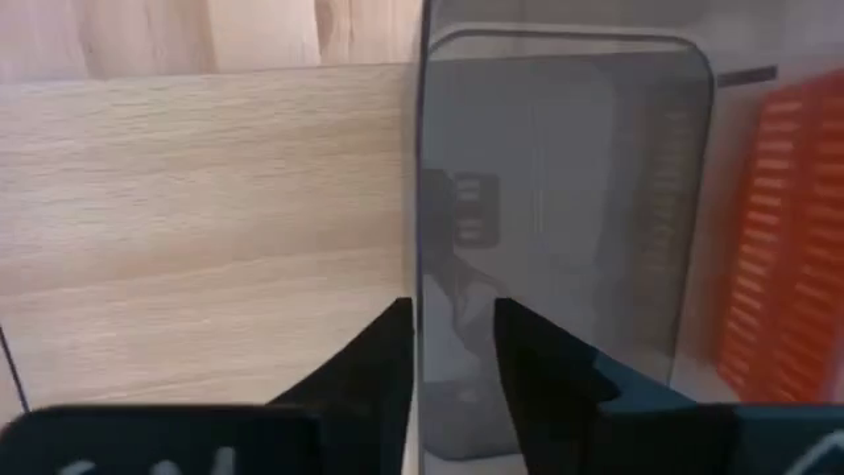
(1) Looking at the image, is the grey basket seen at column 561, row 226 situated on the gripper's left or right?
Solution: right
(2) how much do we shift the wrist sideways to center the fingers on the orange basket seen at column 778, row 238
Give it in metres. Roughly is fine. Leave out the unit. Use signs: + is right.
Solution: 0.14
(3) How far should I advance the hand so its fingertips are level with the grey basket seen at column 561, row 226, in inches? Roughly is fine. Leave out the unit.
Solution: 3
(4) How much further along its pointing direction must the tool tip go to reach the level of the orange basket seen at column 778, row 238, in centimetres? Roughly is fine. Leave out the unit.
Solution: 7
